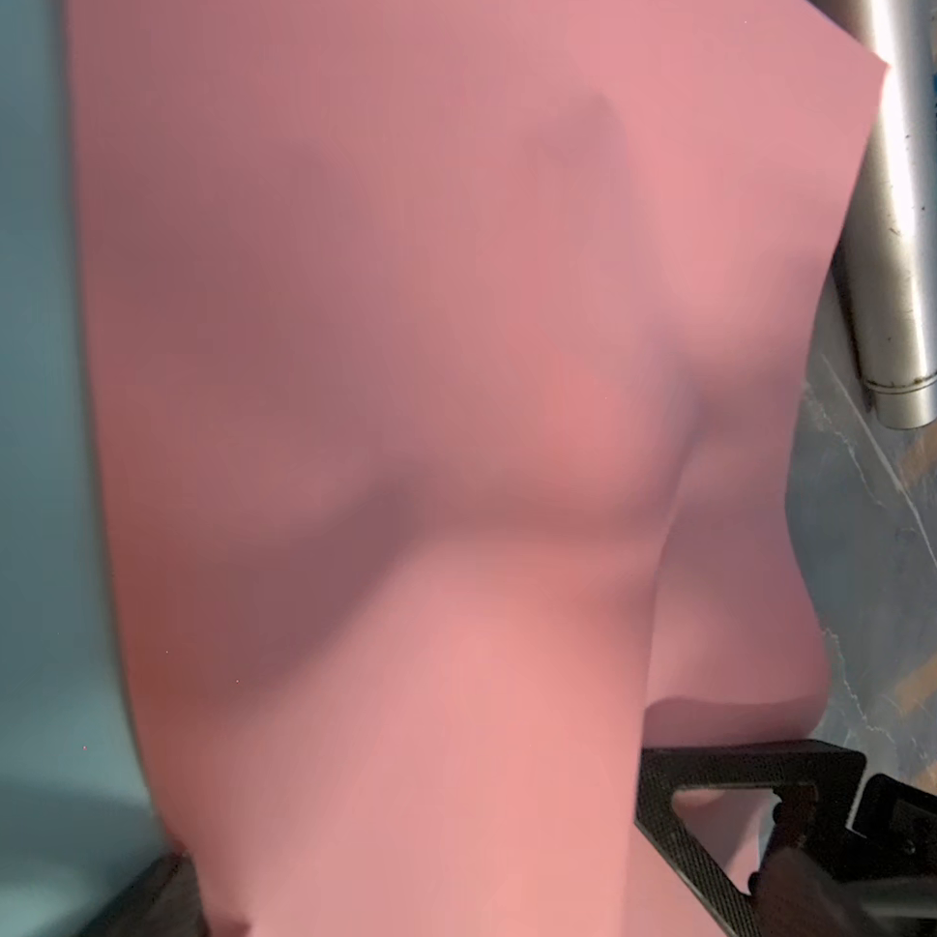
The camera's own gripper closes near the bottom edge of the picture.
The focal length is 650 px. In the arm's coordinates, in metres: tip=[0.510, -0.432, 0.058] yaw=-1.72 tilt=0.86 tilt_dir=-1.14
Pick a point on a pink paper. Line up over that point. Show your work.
Pink paper: pixel (464, 195)
Going straight down, the gripper lands at: (376, 820)
Gap right in the image: about 0.008 m
Gap up in the image: about 0.100 m
Image right, in the arm's axes = (cos(yaw), sin(yaw)) = (cos(-1.72), sin(-1.72)) = (-0.149, -0.989)
Image up, in the arm's axes = (-sin(yaw), cos(yaw)) = (0.989, -0.149)
Move = gap right * image right + gap up * image up = 0.008 * (-0.149, -0.989) + 0.100 * (0.989, -0.149) = (0.098, -0.023) m
Target = tip + move = (0.510, -0.432) + (0.098, -0.023) = (0.608, -0.455) m
Length of the move = sqrt(0.098^2 + (-0.023)^2) = 0.101 m
Lined up already (within 0.02 m)? 0.101 >= 0.02, so no
